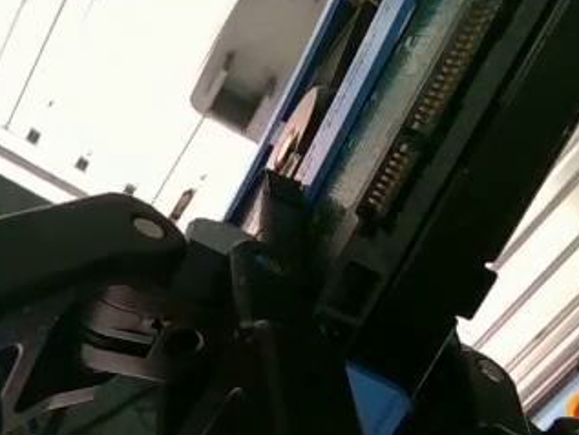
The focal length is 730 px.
- Which is more close to camera, the spot at pixel 6,223 or the spot at pixel 347,223?
- the spot at pixel 6,223
- Which is more close to camera, the spot at pixel 157,48 or the spot at pixel 353,410?
- the spot at pixel 353,410
- Which is more close to camera, the spot at pixel 506,342 or the spot at pixel 298,262?
- the spot at pixel 298,262
- Now find how far the spot at pixel 347,223 is from the spot at pixel 475,31. In cm, please.
- approximately 3.6 centimetres
- So how far away from us is the spot at pixel 475,31 in this picture (cm)?
- approximately 11.5 centimetres
- Find the distance between the spot at pixel 157,48 and the spot at pixel 506,342. In cm, please.
- approximately 37.4 centimetres
- Measure how far the spot at pixel 6,223 and the spot at pixel 298,262 are from each other. In cm, please.
- approximately 5.1 centimetres
